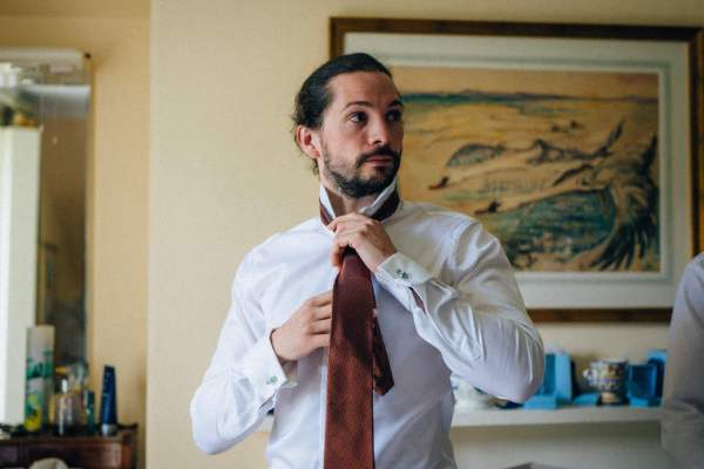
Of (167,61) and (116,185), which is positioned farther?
(116,185)

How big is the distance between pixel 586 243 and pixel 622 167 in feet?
1.09

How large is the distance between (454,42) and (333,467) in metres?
2.01

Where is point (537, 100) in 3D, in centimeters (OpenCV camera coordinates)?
(72, -52, 308)

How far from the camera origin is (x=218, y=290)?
294cm

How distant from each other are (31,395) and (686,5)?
9.93 ft

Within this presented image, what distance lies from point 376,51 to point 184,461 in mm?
1668

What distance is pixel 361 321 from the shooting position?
152cm

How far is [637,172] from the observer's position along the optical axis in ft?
10.2

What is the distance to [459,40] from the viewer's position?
10.0 ft

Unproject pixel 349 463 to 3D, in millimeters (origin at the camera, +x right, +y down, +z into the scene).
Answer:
(-5, 416, 1451)

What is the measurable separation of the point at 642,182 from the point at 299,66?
4.57 ft

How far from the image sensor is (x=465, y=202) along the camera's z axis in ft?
9.96

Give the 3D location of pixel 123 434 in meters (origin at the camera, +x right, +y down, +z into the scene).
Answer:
(-0.90, 0.79, 3.15)

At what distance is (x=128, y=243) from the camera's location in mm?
3543

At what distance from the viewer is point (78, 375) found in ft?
10.9

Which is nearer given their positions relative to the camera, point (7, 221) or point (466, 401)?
point (466, 401)

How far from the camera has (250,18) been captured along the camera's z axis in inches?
118

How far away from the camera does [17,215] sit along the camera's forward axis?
3502mm

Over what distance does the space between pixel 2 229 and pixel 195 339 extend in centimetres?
118
